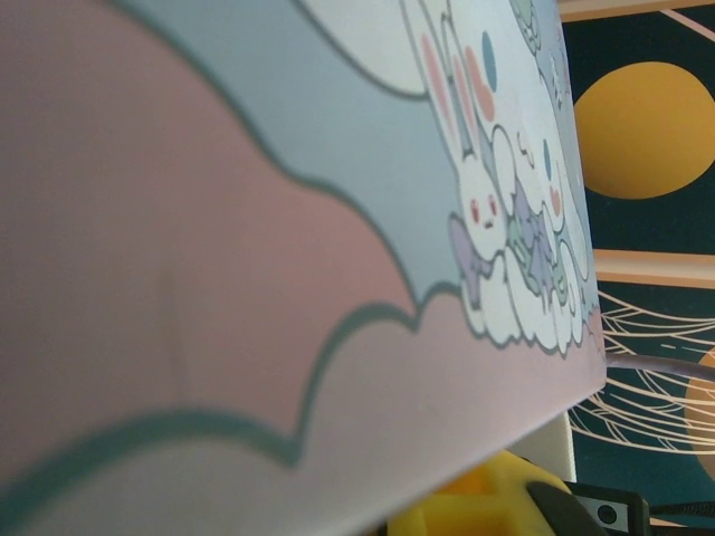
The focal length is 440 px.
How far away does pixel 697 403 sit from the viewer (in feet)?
1.82

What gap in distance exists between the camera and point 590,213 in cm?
59.5

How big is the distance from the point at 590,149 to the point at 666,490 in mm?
461

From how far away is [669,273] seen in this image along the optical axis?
1.848ft

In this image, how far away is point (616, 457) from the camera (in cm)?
59.0

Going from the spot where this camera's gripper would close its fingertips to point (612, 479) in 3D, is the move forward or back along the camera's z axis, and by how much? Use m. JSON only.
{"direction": "forward", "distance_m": 0.499}

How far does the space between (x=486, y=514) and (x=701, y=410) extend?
0.67 metres

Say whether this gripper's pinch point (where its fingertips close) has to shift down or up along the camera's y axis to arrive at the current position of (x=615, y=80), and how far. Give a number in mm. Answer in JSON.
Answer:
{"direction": "up", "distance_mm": 286}

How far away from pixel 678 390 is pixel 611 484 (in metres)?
0.15

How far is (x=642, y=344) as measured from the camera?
576mm

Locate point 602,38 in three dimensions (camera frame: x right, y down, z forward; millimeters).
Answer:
(331, -311, 585)

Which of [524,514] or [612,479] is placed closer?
[524,514]

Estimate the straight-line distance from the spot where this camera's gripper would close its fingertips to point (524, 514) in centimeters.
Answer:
4.3

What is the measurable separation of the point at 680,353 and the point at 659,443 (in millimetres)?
122

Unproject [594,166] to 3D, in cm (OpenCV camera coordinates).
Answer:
(32.3, -14.0, 59.2)

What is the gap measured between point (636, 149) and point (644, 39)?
5.53 inches

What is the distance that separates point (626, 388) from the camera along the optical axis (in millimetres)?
584

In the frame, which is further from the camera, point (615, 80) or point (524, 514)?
point (615, 80)

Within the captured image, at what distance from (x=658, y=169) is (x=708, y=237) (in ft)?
0.34

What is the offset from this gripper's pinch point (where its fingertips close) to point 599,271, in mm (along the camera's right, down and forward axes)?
(328, -32, 499)

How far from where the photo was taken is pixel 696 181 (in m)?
0.55

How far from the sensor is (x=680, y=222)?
558mm

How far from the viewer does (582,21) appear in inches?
23.33

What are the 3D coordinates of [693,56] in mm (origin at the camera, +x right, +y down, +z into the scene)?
(424, -269, 549)
